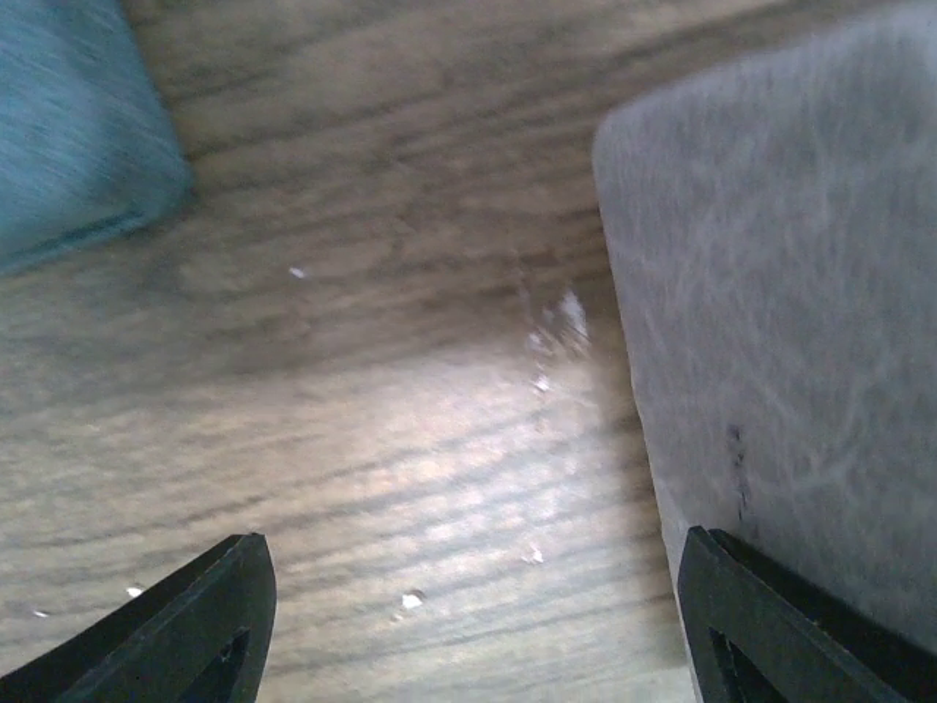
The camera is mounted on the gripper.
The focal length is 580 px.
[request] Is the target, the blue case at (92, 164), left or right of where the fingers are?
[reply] Left.
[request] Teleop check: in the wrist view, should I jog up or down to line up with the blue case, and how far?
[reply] Up: 6cm.
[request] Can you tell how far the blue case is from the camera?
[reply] 8cm.
